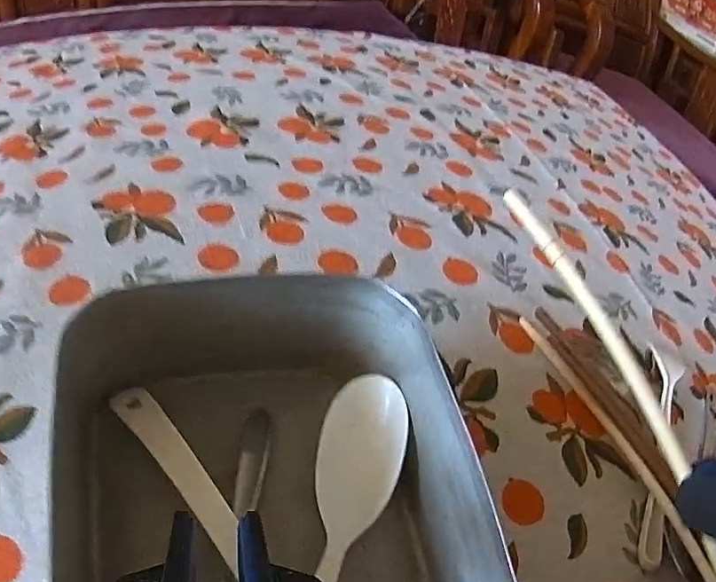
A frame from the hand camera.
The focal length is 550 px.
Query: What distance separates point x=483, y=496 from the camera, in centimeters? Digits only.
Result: 14.7
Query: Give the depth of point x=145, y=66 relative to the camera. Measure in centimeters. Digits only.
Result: 45.1
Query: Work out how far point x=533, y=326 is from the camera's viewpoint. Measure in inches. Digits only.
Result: 11.4
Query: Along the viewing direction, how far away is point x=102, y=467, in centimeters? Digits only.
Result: 17.4
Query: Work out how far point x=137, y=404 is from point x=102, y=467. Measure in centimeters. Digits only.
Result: 2.8
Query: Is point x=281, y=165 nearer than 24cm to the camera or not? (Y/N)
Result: N
